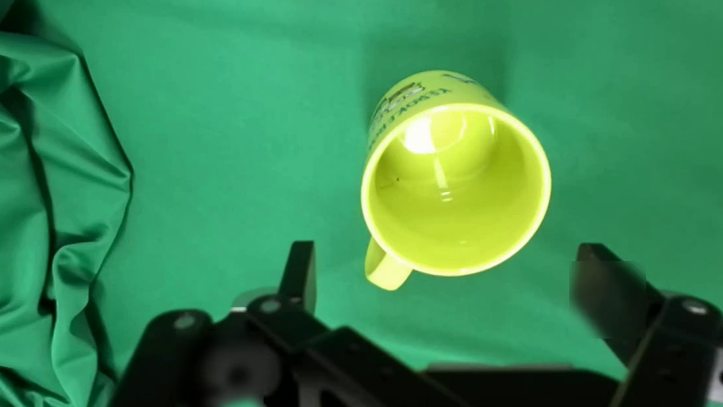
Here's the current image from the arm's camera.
- closer to camera: the surface at (608, 258) or the handle? Answer "N/A" if you can't see it.
- The closer one is the surface at (608, 258).
